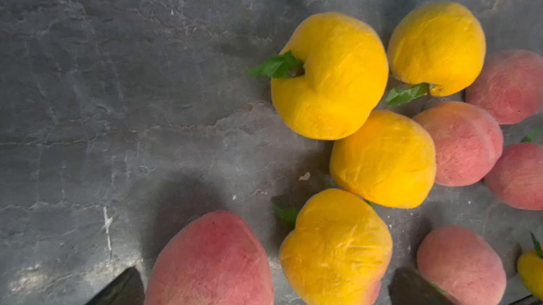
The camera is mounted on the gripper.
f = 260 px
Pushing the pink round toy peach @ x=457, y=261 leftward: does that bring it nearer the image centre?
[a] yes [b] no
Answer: [a] yes
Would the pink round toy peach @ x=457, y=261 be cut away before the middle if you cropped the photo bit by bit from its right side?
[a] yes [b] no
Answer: [a] yes
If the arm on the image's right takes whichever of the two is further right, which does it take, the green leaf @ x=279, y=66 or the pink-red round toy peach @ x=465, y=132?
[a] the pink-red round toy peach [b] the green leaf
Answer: [a] the pink-red round toy peach
